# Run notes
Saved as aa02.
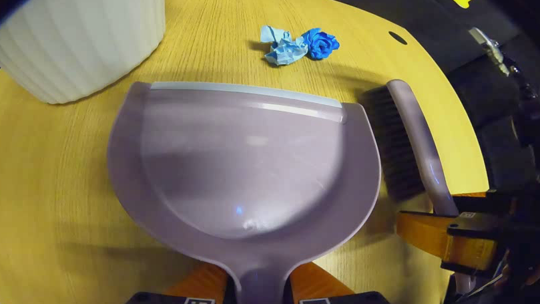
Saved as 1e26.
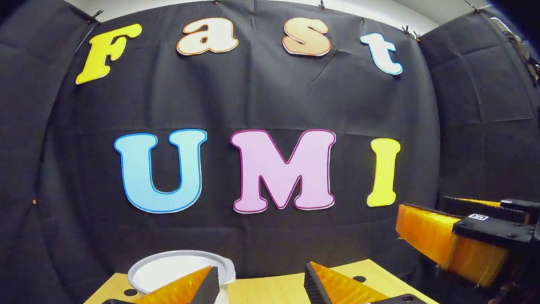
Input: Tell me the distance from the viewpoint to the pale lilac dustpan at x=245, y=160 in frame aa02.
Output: 16.4 cm.
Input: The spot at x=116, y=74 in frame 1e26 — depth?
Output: 34.8 cm.
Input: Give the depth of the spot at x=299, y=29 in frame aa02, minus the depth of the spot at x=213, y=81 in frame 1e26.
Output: -12.8 cm.
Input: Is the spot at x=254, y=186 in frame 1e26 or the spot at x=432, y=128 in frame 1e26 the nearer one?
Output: The spot at x=254, y=186 in frame 1e26.
